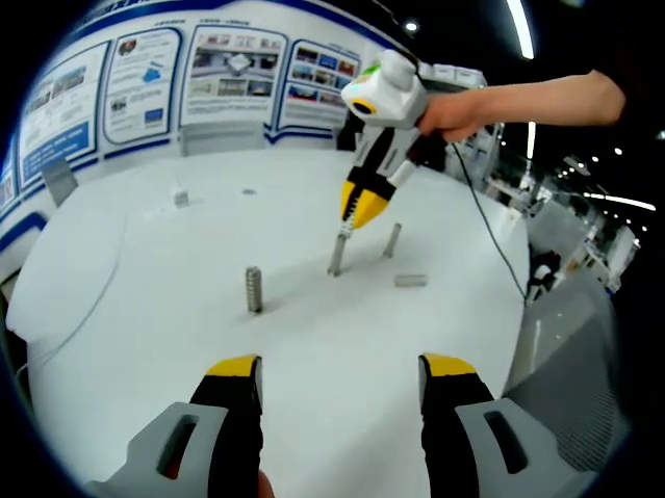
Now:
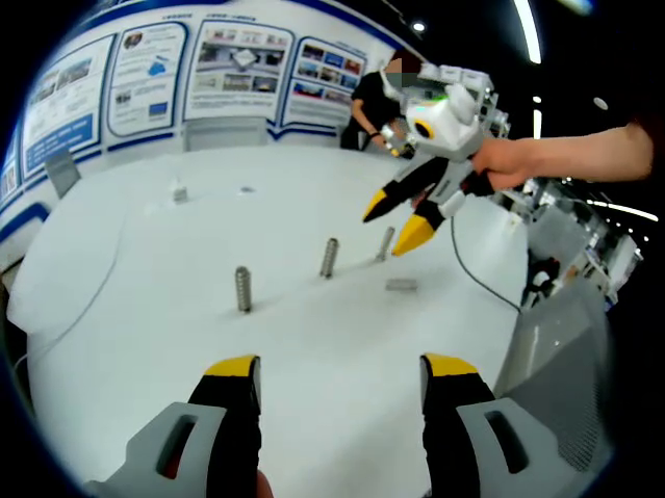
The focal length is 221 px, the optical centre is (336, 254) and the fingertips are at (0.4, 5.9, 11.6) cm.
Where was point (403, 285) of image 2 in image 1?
[411, 281]
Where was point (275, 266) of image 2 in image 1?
[282, 264]
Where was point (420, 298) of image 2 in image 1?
[428, 293]
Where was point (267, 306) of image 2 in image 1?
[277, 306]
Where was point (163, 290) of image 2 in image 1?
[168, 294]
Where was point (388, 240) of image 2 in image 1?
[395, 236]
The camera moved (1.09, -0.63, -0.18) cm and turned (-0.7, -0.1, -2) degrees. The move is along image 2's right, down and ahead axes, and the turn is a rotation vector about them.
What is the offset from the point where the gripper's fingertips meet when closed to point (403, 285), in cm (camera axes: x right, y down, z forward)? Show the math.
Same point in image 1: (411, 281)
Lens distortion: small
Corrected for the turn = (411, 281) rotated by (0.7, 0.1, 2) degrees = (410, 281)
Parallax in x = 410 - 403 = 7 px, too small to triangulate
Estimated depth ≈ 30.7 cm
Right of the camera ≈ 9.6 cm
Down from the camera ≈ 4.4 cm
Offset = (right, down, depth) - fingertips = (9.6, 4.4, 30.7) - (0.4, 5.9, 11.6) = (9.2, -1.5, 19.1) cm
Is that point where the fingertips would close? no
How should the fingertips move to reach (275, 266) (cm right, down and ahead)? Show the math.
Same point in image 1: (282, 264)
Lens distortion: small
Corrected for the turn = (282, 264) rotated by (0.7, 0.1, 2) degrees = (282, 259)
Parallax in x = 282 - 275 = 7 px, too small to triangulate
Estimated depth ≈ 29.6 cm
Right of the camera ≈ -8.5 cm
Down from the camera ≈ 1.7 cm
Offset = (right, down, depth) - fingertips = (-8.5, 1.7, 29.6) - (0.4, 5.9, 11.6) = (-8.9, -4.2, 18.0) cm
Is that point where the fingertips would close? no
